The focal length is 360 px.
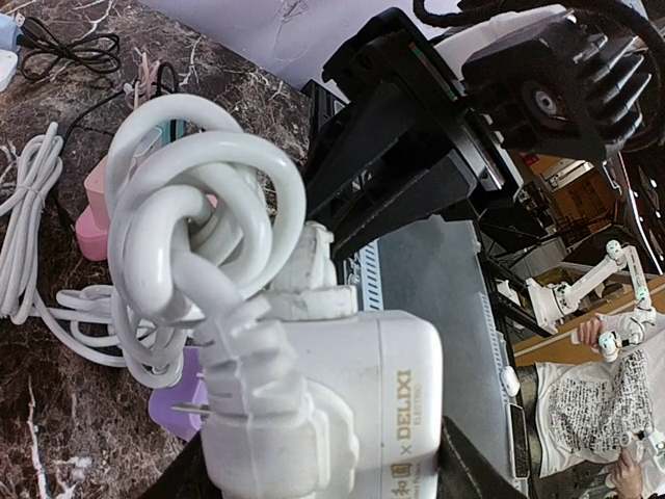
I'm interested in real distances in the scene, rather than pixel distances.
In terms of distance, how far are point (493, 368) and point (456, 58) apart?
2.083 feet

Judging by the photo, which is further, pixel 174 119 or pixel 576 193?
pixel 576 193

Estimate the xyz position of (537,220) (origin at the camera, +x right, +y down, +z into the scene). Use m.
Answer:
(2.101, -0.297, 3.069)

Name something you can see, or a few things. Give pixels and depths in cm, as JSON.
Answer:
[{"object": "cube", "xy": [358, 399], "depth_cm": 7.6}]

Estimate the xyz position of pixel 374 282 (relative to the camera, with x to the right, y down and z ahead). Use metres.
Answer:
(0.069, 0.042, 0.481)

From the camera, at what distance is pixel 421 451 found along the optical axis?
7.3 centimetres

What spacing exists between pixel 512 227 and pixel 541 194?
1.098 metres

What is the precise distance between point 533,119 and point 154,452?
293mm

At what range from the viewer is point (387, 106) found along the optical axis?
0.403 feet

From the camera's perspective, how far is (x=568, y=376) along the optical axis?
2.644 feet

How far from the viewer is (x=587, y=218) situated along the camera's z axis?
10.455ft

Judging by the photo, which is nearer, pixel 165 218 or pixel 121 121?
pixel 165 218

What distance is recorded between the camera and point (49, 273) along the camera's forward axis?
222 mm

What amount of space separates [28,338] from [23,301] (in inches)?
1.22

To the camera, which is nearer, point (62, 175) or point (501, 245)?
point (62, 175)

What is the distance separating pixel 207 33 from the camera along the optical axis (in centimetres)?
55.1

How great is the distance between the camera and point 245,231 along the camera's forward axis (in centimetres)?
8.2

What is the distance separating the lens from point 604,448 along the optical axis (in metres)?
0.639
